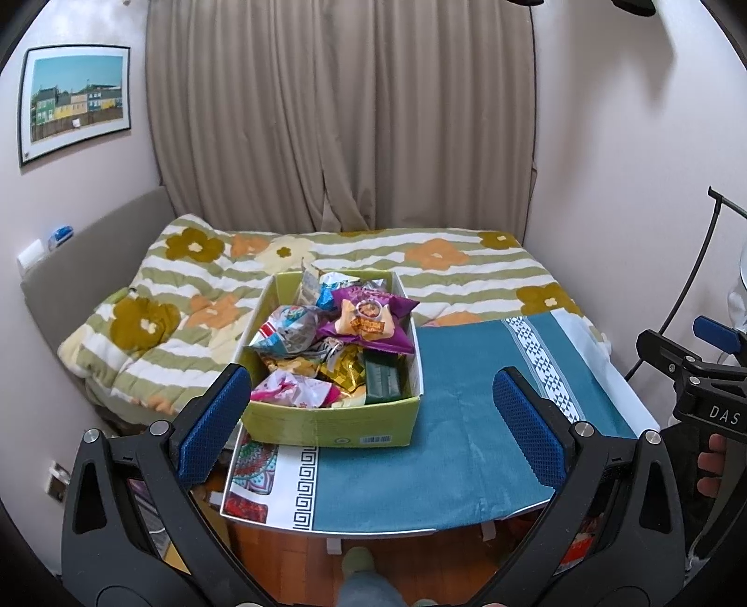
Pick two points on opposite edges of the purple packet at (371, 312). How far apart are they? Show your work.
Actual span: about 8.9 cm
Opposite edges: (364, 347), (377, 290)
Apparent span = sqrt((377 - 364)^2 + (347 - 290)^2) = 58 px
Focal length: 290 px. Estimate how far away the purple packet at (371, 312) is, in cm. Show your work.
Distance from the camera = focal length * actual span / apparent span = 290 * 8.9 / 58 = 44.5 cm
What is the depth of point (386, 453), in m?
0.398
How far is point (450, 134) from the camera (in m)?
1.381
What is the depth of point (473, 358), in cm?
56.4
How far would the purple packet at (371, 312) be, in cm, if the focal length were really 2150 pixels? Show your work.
Distance from the camera = focal length * actual span / apparent span = 2150 * 8.9 / 58 = 329.9 cm
